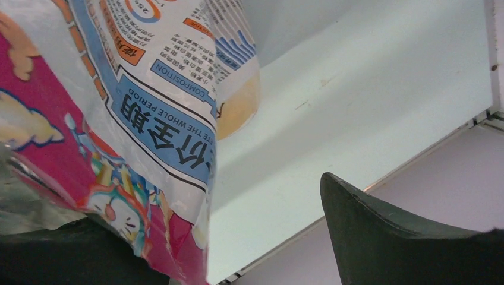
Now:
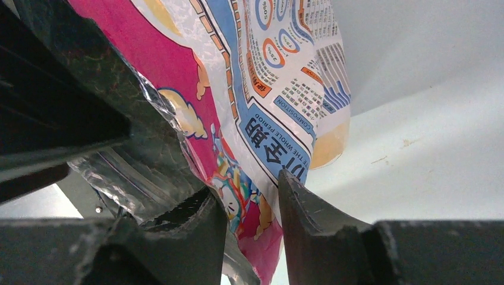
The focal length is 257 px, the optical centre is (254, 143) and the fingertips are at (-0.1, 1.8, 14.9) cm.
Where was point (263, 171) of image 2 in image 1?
[155, 162]
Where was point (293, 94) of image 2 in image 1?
[176, 55]
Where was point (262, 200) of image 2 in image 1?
[162, 199]
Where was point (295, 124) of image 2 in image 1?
[184, 93]
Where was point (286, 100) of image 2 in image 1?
[167, 64]
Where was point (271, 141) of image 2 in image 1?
[154, 122]
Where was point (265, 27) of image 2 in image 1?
out of view
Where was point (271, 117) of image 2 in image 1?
[150, 90]
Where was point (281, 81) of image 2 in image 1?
[158, 39]
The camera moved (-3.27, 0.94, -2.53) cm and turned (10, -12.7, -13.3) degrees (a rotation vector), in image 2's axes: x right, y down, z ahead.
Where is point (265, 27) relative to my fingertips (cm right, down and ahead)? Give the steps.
In image 1: out of view, so can't triangulate
Depth by eye ≈ 17.8 cm
Right of the camera = (x − centre x) × depth / focal length = (265 − 254) × 17.8 / 257 = 0.8 cm
Down from the camera = (y − centre y) × depth / focal length = (27 − 143) × 17.8 / 257 = -8.0 cm
Offset = (right, down, depth) − fingertips = (0.8, -8.0, 17.8) − (-0.1, 1.8, 14.9) = (0.9, -9.8, 2.9) cm
Between the fingers? no
